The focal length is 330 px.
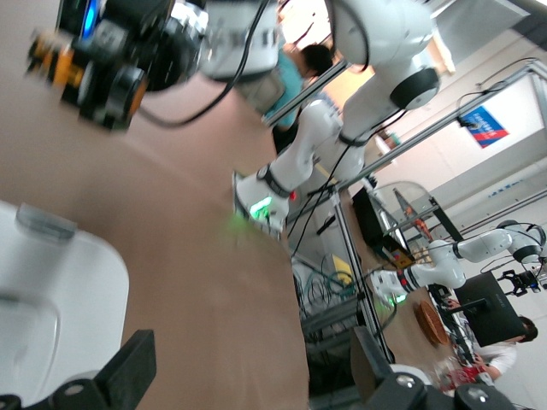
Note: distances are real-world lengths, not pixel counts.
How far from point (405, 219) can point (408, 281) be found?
461 mm

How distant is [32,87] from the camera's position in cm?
69.1

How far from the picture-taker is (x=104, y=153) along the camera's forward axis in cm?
75.2

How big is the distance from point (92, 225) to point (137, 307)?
181 mm

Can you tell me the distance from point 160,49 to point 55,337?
321 mm

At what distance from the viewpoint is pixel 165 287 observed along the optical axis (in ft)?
2.26

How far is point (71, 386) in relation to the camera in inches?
4.06

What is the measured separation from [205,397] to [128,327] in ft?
0.66

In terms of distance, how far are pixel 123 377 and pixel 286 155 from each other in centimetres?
91.7

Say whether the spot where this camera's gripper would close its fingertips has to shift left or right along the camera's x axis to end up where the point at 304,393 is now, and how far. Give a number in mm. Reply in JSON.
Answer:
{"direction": "right", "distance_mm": 84}

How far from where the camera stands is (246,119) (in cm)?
154.5

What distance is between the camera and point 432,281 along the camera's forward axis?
167.5cm

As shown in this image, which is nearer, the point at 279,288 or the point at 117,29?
the point at 117,29

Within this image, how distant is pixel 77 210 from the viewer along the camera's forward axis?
623mm

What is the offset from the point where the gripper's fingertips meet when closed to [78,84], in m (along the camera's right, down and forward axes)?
(-0.154, -0.165, 0.107)

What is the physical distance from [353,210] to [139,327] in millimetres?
1693

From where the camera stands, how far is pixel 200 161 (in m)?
1.05

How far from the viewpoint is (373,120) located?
2.583 feet

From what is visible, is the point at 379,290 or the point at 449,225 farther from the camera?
the point at 449,225

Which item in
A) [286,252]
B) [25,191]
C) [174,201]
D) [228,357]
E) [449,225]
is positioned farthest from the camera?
[449,225]

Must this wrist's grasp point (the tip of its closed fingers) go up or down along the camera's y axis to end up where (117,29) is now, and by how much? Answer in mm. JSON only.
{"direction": "up", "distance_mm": 211}

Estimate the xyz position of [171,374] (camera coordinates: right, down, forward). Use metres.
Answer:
(-0.190, 0.301, 0.597)

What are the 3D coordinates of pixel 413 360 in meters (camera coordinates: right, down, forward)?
(0.663, 0.736, 1.589)

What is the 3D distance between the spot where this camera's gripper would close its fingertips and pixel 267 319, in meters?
0.76

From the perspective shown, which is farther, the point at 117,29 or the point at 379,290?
the point at 379,290

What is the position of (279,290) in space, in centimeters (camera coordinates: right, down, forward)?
(1.1, 25.0, 100.9)

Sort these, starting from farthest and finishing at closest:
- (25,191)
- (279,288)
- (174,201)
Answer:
(279,288)
(174,201)
(25,191)
